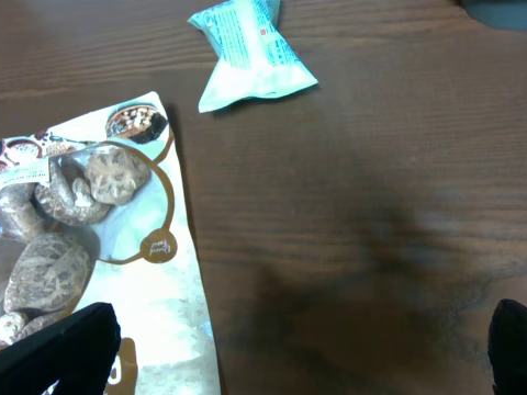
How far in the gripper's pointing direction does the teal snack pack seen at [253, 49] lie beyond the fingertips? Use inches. About 8.2 inches.
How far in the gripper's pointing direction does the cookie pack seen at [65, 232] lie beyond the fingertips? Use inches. About 4.7 inches.
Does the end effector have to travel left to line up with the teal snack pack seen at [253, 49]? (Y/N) Y.
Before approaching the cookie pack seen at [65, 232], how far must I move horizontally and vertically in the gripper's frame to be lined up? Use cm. 13.8 centimeters left / 4.5 centimeters down.
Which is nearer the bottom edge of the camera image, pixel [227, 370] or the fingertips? Pixel [227, 370].
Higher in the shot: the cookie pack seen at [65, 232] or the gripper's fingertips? The cookie pack seen at [65, 232].
